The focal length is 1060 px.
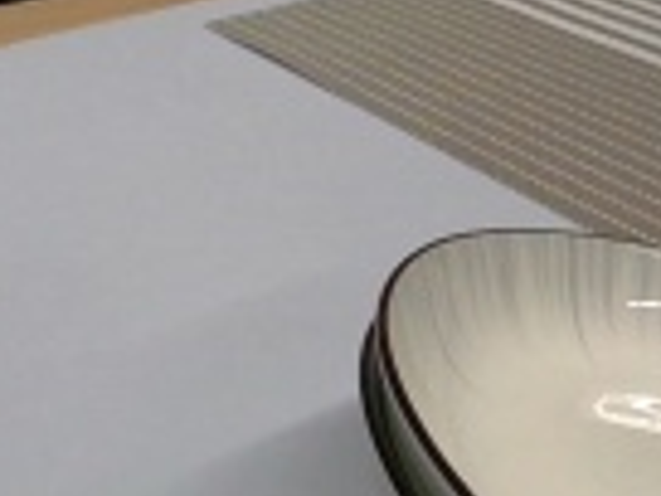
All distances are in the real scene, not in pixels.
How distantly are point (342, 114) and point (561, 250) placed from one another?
18.5 centimetres

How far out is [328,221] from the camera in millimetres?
373

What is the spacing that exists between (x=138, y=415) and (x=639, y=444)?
126 mm

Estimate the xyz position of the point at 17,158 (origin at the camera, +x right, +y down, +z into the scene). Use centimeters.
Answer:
(-11.9, -3.4, 38.9)

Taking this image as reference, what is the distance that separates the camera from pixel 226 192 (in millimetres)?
383

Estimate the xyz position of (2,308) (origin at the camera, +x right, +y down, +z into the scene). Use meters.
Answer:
(-0.099, 0.018, 0.308)

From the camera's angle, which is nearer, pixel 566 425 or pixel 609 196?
pixel 566 425

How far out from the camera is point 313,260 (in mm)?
350

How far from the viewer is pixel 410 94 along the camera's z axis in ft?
1.539

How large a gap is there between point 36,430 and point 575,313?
142 mm

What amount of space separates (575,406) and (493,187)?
0.491 ft

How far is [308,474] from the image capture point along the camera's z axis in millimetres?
267

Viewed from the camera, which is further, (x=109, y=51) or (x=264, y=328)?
(x=109, y=51)

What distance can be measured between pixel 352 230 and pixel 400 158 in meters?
0.062

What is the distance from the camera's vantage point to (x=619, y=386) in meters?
0.279

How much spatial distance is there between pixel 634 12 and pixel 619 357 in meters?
0.349

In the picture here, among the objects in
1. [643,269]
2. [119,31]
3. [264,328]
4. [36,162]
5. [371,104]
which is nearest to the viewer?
[643,269]

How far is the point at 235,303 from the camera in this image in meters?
0.325

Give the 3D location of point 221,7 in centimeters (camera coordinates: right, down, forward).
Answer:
(-5.8, -12.4, 54.4)

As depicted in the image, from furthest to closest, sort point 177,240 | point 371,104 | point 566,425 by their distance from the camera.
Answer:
point 371,104
point 177,240
point 566,425

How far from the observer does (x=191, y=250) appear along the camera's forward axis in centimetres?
34.7

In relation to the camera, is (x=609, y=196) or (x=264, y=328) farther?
(x=609, y=196)

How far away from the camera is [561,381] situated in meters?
0.271
